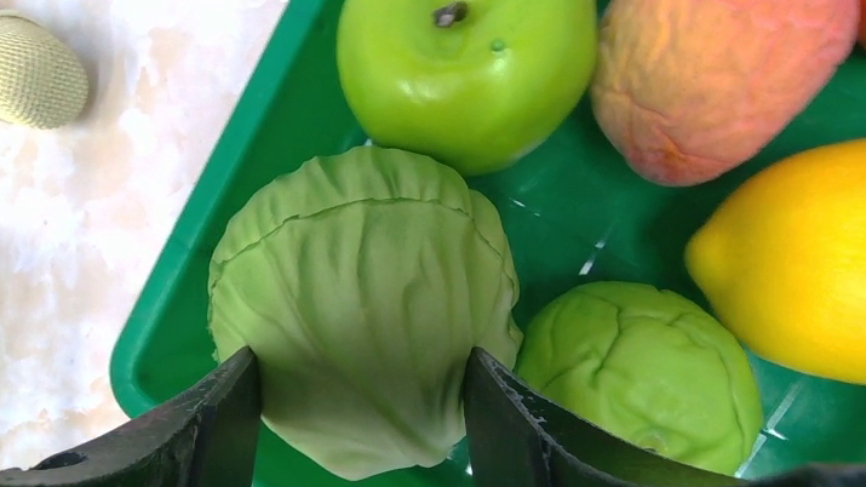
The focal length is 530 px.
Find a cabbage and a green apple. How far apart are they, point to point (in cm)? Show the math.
Cabbage: at (362, 281), depth: about 12.2 cm
Green apple: at (466, 64), depth: about 13.6 cm
Offset across the image: about 6.3 cm
Depth offset = 13.6 - 12.2 = 1.4 cm
Total distance = sqrt(offset across the image^2 + depth offset^2) = sqrt(6.3^2 + 1.4^2) = 6.5 cm
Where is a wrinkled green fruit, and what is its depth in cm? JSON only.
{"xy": [630, 357], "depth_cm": 13.7}
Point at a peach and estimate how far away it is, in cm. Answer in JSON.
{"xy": [720, 58], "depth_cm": 13.2}
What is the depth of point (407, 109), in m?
0.143
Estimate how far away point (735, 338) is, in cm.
15.1
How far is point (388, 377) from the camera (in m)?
0.124
